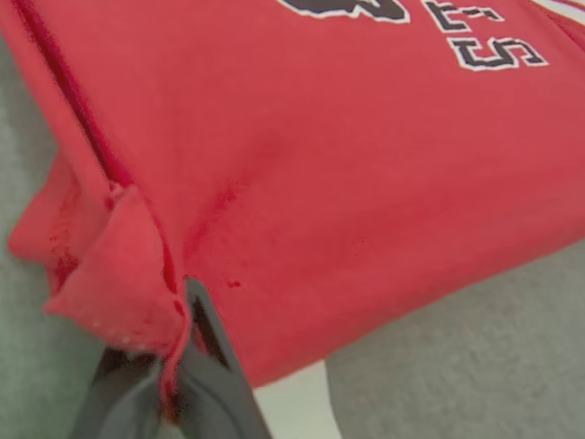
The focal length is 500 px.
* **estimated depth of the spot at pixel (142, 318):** 7.9 cm
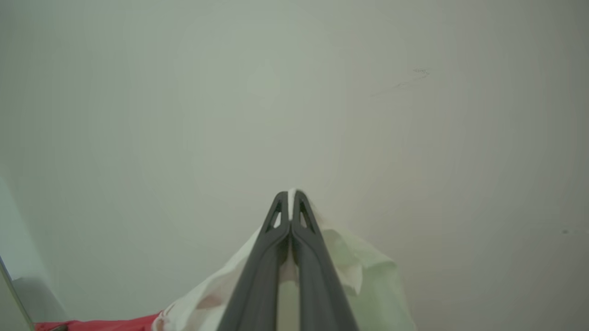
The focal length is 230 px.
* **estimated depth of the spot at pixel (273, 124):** 40.3 cm
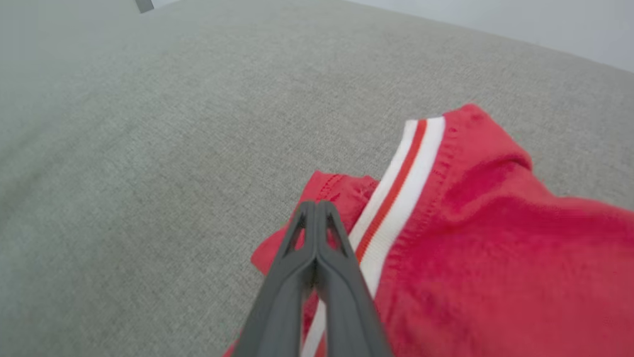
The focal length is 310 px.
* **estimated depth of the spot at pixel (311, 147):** 17.4 cm
